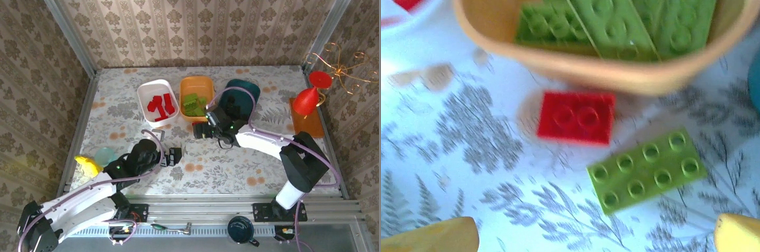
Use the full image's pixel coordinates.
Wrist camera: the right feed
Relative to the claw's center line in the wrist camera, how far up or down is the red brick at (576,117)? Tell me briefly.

You need 1.1 cm up.

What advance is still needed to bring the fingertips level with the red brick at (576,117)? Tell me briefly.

The red brick at (576,117): 8.2 cm.

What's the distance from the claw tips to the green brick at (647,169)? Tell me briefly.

My estimate: 6.4 cm.

